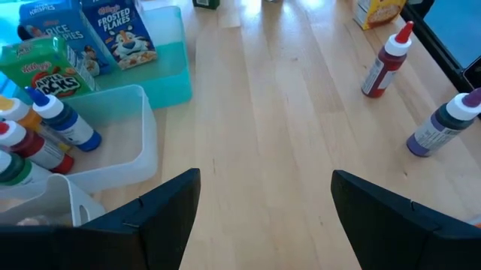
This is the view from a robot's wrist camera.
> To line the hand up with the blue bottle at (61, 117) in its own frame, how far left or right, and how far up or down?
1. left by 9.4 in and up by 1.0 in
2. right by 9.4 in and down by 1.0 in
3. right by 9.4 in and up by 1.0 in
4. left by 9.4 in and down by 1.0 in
4. left by 9.4 in and down by 1.0 in
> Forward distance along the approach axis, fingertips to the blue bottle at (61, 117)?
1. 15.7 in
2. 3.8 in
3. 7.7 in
3. 7.7 in
